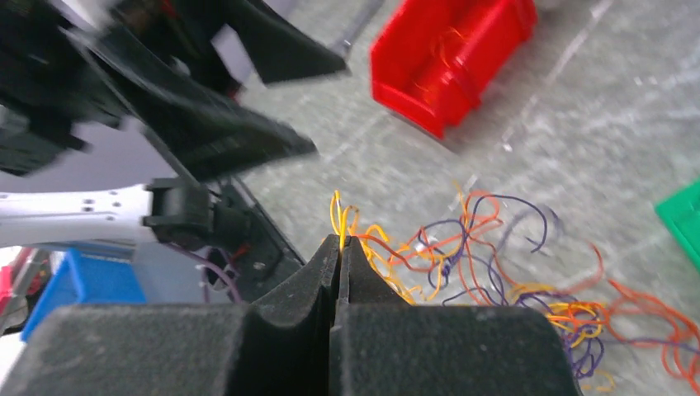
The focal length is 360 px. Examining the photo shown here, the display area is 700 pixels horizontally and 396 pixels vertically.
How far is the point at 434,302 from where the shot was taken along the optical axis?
0.368 metres

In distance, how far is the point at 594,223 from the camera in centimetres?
30.8

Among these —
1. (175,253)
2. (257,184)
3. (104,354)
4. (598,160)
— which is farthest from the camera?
(175,253)

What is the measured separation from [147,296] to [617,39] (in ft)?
2.662

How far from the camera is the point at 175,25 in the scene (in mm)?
227

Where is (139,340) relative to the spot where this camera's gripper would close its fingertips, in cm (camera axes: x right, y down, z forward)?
(-1.3, -0.6, -11.8)

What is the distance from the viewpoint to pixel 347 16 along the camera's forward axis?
0.577 m

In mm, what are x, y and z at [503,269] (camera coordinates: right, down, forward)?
(140, 69, 339)

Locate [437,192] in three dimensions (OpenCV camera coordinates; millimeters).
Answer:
(91, -4, 400)

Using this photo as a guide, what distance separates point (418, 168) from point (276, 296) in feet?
1.178

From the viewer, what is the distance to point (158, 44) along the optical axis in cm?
22.7

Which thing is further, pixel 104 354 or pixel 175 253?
pixel 175 253

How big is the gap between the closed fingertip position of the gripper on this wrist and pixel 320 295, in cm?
6.7

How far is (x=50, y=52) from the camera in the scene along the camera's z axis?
0.225 meters

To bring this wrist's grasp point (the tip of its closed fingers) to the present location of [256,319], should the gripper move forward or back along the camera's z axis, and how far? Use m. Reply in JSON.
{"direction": "back", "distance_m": 0.112}

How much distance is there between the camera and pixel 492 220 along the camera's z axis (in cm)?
35.8

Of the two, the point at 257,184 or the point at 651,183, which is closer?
the point at 651,183

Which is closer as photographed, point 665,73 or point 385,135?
point 665,73

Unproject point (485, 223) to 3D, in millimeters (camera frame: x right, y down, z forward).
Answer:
(131, 27, 362)

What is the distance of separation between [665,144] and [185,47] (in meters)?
0.381

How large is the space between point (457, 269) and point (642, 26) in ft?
0.940

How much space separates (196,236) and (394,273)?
0.853 ft

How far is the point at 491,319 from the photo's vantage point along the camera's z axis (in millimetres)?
32

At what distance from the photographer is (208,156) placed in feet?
0.708

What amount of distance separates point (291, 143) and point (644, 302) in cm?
29.2

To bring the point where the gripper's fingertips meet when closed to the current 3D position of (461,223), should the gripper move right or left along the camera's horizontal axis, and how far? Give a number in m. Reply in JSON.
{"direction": "right", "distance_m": 0.116}

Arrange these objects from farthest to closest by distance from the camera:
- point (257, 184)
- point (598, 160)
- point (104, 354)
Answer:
point (257, 184)
point (598, 160)
point (104, 354)
